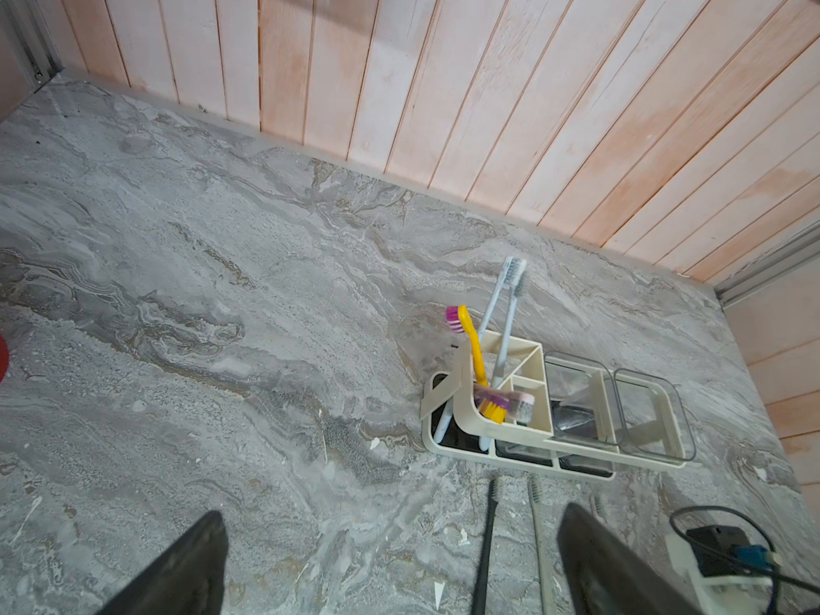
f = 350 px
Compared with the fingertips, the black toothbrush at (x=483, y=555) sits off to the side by 3 inches to the right.
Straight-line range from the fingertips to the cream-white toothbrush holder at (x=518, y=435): 9 inches.
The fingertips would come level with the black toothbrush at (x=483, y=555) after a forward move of 5 inches.
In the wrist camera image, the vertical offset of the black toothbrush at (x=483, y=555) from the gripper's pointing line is 10 inches down.
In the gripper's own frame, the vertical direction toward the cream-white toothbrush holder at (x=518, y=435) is down.
